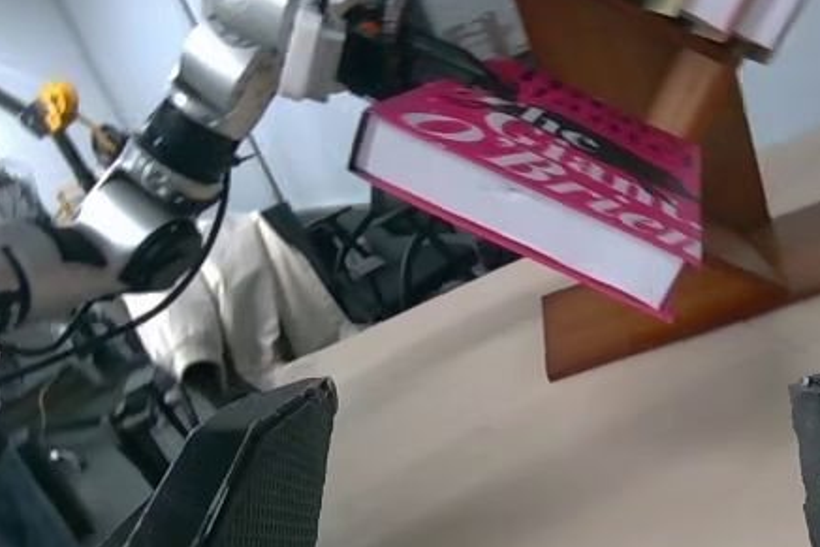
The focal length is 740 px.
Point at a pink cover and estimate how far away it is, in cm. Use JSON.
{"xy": [536, 134], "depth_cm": 39.4}
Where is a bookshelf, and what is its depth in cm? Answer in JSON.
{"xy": [741, 271], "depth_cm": 53.6}
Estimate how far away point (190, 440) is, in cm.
7.7
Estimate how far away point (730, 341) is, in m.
0.524
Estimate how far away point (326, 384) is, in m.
0.102
